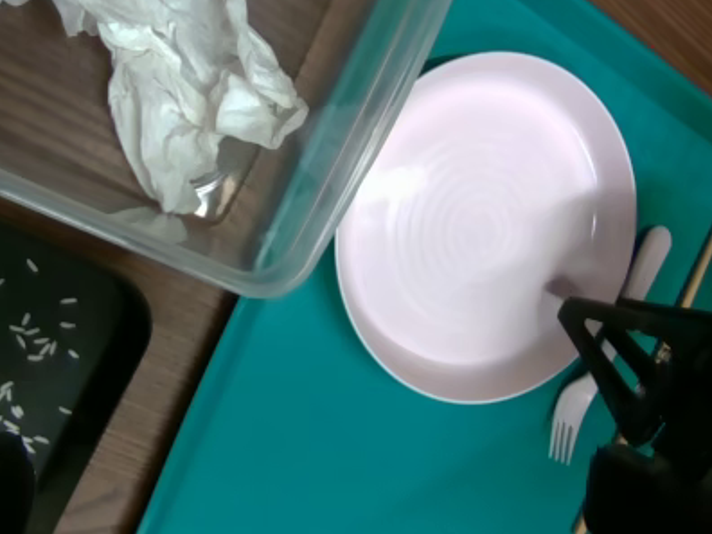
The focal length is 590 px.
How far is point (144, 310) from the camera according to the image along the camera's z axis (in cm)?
27.0

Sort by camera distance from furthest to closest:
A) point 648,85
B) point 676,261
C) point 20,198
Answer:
1. point 676,261
2. point 648,85
3. point 20,198

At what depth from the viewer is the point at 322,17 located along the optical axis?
0.28 meters

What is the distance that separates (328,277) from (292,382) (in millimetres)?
58

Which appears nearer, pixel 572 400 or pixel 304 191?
pixel 304 191

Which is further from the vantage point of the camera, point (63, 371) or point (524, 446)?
point (524, 446)

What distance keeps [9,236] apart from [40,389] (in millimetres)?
71

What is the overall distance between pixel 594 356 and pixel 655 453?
5.4 centimetres

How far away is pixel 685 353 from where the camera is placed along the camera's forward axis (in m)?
0.28

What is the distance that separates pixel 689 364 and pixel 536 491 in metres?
0.16

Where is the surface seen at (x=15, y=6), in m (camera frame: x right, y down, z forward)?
(-0.141, -0.108, 0.229)

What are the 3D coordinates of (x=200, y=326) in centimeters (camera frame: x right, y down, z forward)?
(-7.7, 2.9, 28.6)

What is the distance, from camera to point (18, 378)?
25.2 cm

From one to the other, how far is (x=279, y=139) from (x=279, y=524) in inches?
8.23

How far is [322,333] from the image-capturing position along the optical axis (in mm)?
310

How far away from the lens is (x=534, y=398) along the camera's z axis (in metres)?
0.37

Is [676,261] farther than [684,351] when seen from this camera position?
Yes

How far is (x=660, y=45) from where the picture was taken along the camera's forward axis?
367 millimetres

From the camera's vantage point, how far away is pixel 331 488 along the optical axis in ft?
1.08

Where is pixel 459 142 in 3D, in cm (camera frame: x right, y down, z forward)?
(5.4, -6.6, 31.6)

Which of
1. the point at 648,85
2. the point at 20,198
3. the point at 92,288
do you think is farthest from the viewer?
the point at 648,85

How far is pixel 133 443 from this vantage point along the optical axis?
0.924ft

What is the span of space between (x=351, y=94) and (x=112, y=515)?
0.23 m
